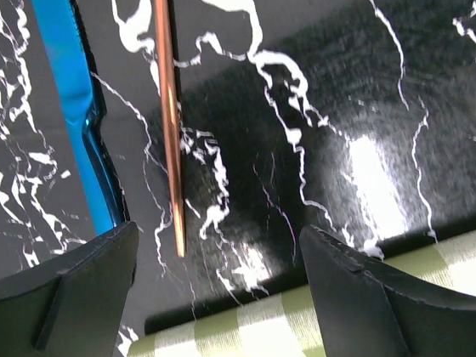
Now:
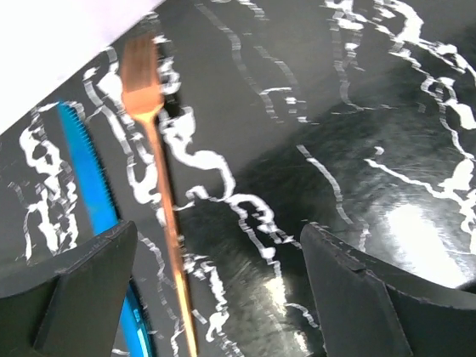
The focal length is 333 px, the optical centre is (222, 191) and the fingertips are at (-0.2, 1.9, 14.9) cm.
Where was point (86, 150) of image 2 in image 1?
out of view
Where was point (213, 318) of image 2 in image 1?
[210, 212]
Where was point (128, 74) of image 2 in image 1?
out of view
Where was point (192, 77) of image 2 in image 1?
out of view
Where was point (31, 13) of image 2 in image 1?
out of view
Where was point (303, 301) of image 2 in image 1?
[325, 200]
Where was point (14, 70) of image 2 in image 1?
out of view
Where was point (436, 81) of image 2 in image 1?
out of view
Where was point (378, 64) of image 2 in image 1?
out of view
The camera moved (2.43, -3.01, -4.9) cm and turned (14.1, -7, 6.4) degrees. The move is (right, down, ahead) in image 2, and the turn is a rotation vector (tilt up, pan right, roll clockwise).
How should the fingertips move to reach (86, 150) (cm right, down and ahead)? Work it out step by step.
Match in image 1: out of view, so can't triangulate
Depth ≈ 23.3 cm
Right of the camera ≈ -9.6 cm
Down from the camera ≈ -3.0 cm
Offset = (right, down, depth) - fingertips = (-9.6, -3.0, 23.3) - (-0.2, 1.9, 14.9) = (-9.4, -4.9, 8.4) cm
Would closing now pinch that exact spot? no
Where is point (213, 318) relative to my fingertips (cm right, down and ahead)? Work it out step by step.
Match in image 1: (210, 212)
Lens distortion: small
Without the rotation = (210, 212) rotated by (-14.1, 7, -6.4) degrees = (259, 296)
Disparity in x = 259 - 213 = 46 px
Pixels from centre = 259 - 222 = 37 px
Depth = (focal length * move right - pixels from centre * move ahead) / disparity = (333 * 2.43 - 37 * (-4.9)) / 46 = (809.19 - (-181.3)) / 46 = 990.49 / 46 = 21.5 cm
Right of the camera = (x - centre x) * depth / focal length = (213 - 222) * 21.5 / 333 = -0.6 cm
Down from the camera = (y - centre y) * depth / focal length = (318 - 191) * 21.5 / 333 = 8.2 cm
Offset = (right, down, depth) - fingertips = (-0.6, 8.2, 21.5) - (-0.2, 1.9, 14.9) = (-0.4, 6.3, 6.6) cm
Would closing now pinch that exact spot? no
